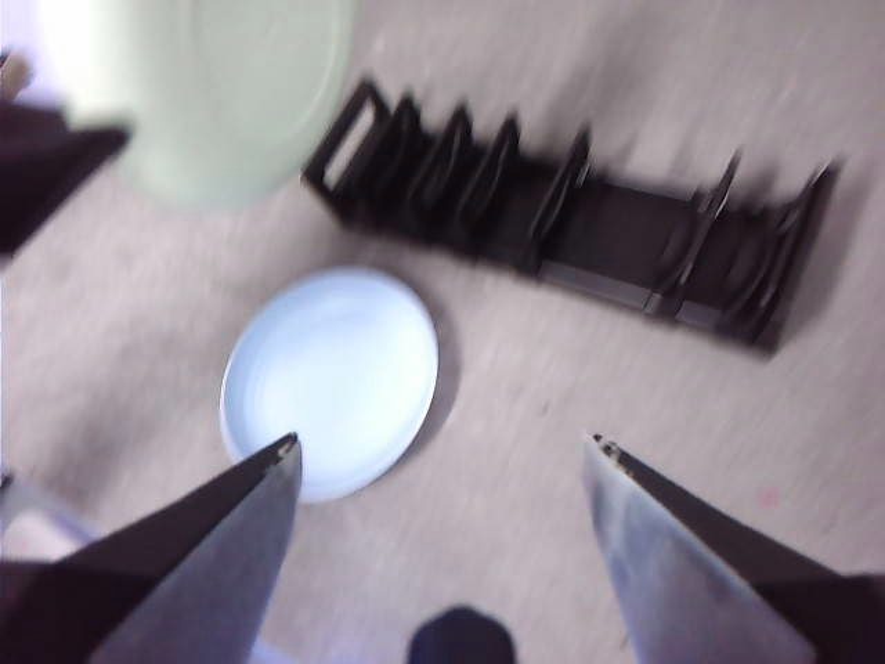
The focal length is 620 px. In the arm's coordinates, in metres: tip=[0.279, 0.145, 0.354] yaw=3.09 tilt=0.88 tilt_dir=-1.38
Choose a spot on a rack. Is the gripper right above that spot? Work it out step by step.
Rack: at (581, 223)
Going straight down, the gripper lands at: (588, 590)
Offset right in the picture ≈ 0.021 m
Offset up in the picture ≈ 0.285 m
Picture right, in the arm's axes = (cos(yaw), sin(yaw)) = (cos(3.09), sin(3.09)) = (-0.999, 0.052)
Picture up, in the arm's axes = (-sin(yaw), cos(yaw)) = (-0.052, -0.999)
Move = offset right · picture right + offset up · picture up = 0.021 · (-0.999, 0.052) + 0.285 · (-0.052, -0.999) = (-0.036, -0.284) m
Target = tip + move = (0.279, 0.145) + (-0.036, -0.284) = (0.243, -0.139) m
Length of the move = √((-0.036)² + (-0.284)²) = 0.286 m
Lined up (within 0.02 m)? 0.286 ≥ 0.02, so no
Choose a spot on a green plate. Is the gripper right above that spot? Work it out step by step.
Green plate: at (209, 83)
Going straight down, the gripper lands at: (588, 590)
Offset right in the picture ≈ -0.151 m
Offset up in the picture ≈ 0.224 m
Picture right, in the arm's axes = (cos(yaw), sin(yaw)) = (cos(3.09), sin(3.09)) = (-0.999, 0.052)
Picture up, in the arm's axes = (-sin(yaw), cos(yaw)) = (-0.052, -0.999)
Move = offset right · picture right + offset up · picture up = -0.151 · (-0.999, 0.052) + 0.224 · (-0.052, -0.999) = (0.139, -0.232) m
Target = tip + move = (0.279, 0.145) + (0.139, -0.232) = (0.418, -0.087) m
Length of the move = √(0.139² + (-0.232)²) = 0.270 m
Lined up (within 0.02 m)? 0.270 ≥ 0.02, so no
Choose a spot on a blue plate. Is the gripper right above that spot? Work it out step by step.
Blue plate: at (333, 378)
Going straight down, the gripper lands at: (588, 590)
Offset right in the picture ≈ -0.204 m
Offset up in the picture ≈ 0.174 m
Picture right, in the arm's axes = (cos(yaw), sin(yaw)) = (cos(3.09), sin(3.09)) = (-0.999, 0.052)
Picture up, in the arm's axes = (-sin(yaw), cos(yaw)) = (-0.052, -0.999)
Move = offset right · picture right + offset up · picture up = -0.204 · (-0.999, 0.052) + 0.174 · (-0.052, -0.999) = (0.195, -0.184) m
Target = tip + move = (0.279, 0.145) + (0.195, -0.184) = (0.474, -0.039) m
Length of the move = √(0.195² + (-0.184)²) = 0.268 m
Lined up (within 0.02 m)? 0.268 ≥ 0.02, so no
